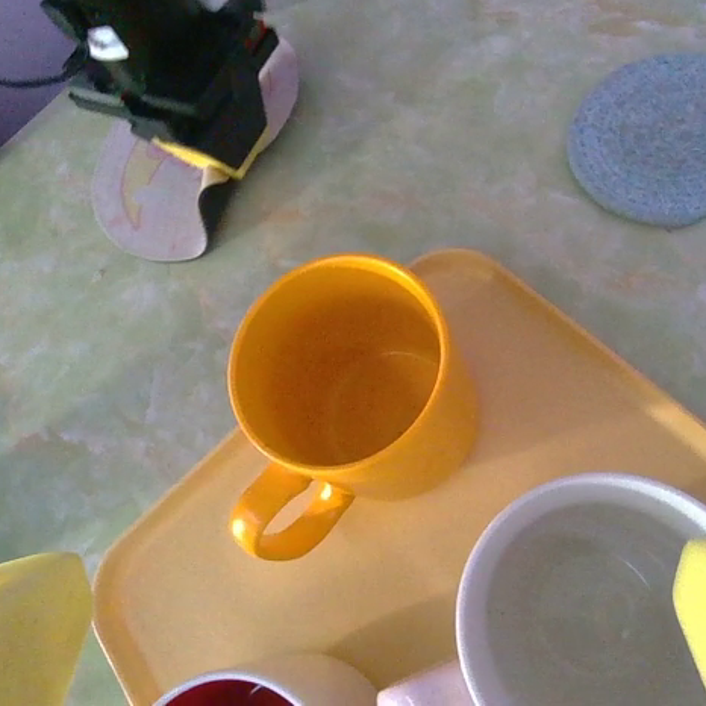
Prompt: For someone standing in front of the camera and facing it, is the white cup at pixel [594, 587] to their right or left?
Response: left

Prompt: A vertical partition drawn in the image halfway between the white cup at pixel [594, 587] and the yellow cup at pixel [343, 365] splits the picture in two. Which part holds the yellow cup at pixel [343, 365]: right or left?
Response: left

